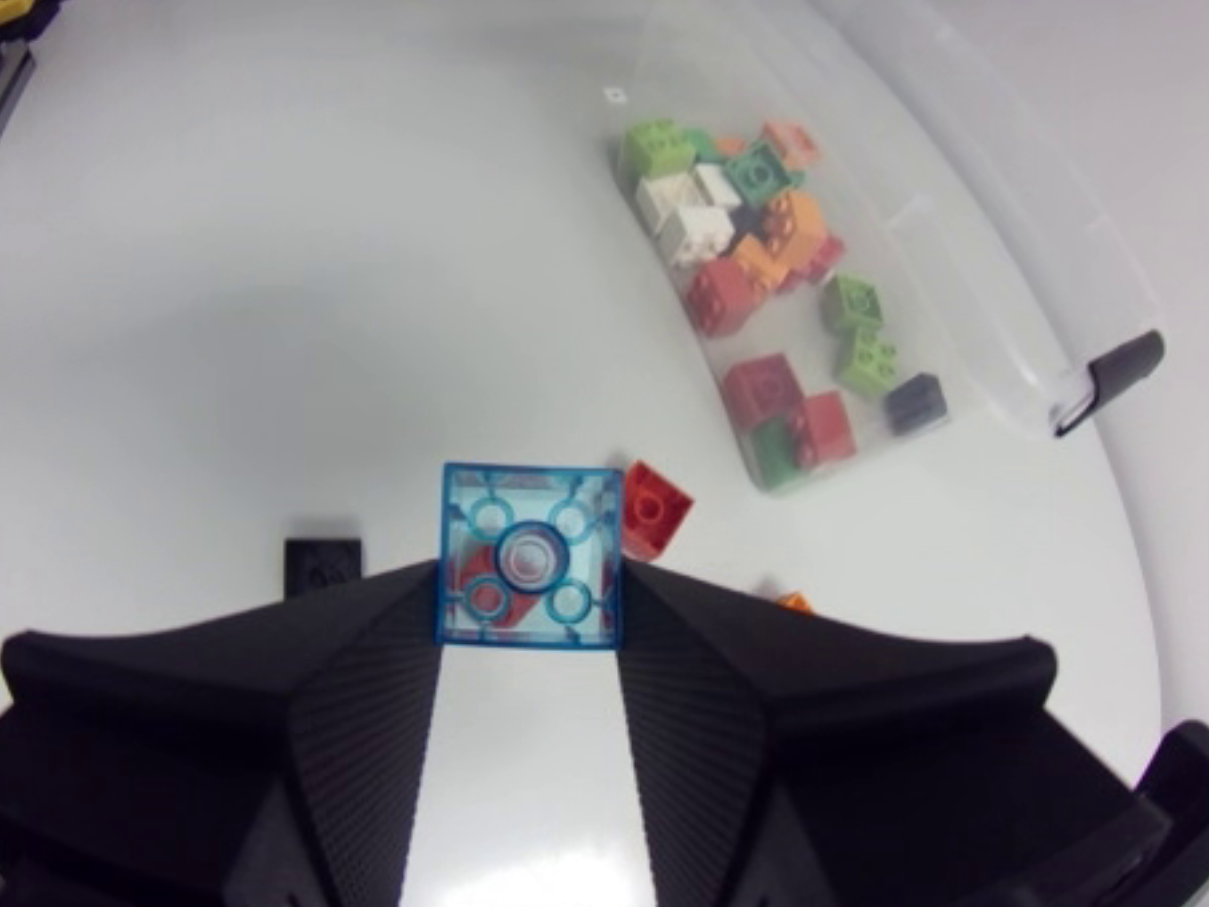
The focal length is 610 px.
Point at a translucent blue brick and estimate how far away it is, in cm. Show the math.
Pixel: (528, 576)
Opposite edges: (527, 647), (534, 470)
Size in the image = √((534 − 527)² + (647 − 470)²) = 177 px
True size ≈ 2.9 cm
Depth = focal length × true size ÷ size in the image = 610 × 2.9 ÷ 177 = 10.0 cm
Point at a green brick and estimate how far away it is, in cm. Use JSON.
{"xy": [867, 351], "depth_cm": 19.1}
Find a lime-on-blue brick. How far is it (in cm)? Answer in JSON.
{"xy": [659, 153], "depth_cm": 30.5}
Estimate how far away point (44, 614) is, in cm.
20.6
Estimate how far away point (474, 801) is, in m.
0.21
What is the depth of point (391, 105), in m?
0.37
